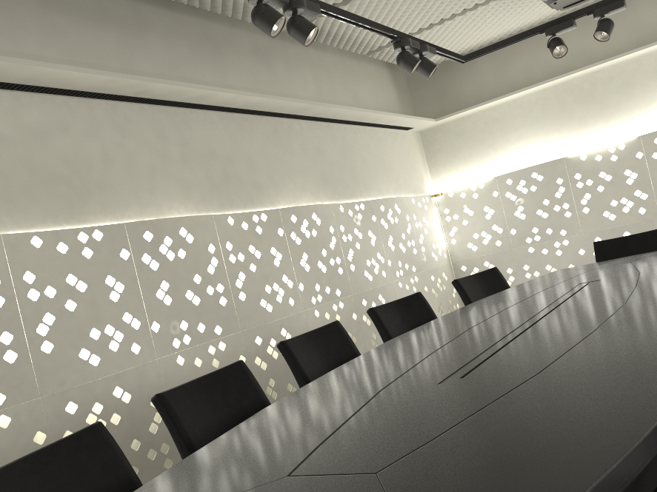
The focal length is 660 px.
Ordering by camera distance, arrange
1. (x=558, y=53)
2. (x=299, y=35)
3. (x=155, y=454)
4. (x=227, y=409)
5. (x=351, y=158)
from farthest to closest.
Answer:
(x=351, y=158), (x=558, y=53), (x=155, y=454), (x=299, y=35), (x=227, y=409)

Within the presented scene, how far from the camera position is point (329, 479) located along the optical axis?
41.3 inches

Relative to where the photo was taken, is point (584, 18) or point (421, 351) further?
point (584, 18)

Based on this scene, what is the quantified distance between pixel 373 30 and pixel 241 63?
119 cm

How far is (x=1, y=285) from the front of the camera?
2527 millimetres

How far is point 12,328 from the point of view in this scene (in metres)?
2.53

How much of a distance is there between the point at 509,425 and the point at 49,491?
96 centimetres

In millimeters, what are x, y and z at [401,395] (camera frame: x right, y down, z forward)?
(170, 351, 1530)

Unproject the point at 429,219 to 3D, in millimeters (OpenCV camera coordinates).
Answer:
(910, -238, 5874)

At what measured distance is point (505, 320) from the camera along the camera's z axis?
231cm

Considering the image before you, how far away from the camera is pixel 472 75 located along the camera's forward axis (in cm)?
590

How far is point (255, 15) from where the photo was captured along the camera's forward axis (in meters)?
2.45

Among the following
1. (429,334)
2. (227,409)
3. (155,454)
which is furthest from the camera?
(155,454)

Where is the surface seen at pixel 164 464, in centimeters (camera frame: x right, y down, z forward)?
(-76, 101, 303)

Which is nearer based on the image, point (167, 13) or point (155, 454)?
point (155, 454)

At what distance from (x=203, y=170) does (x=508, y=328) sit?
2.12 metres

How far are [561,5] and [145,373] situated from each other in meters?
3.36

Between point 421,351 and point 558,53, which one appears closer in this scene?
point 421,351

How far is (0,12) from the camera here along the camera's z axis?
2.86 meters

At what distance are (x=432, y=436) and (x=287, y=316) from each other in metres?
2.76

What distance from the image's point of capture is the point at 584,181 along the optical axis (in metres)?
5.34

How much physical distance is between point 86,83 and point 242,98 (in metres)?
0.99

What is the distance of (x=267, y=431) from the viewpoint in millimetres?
1495
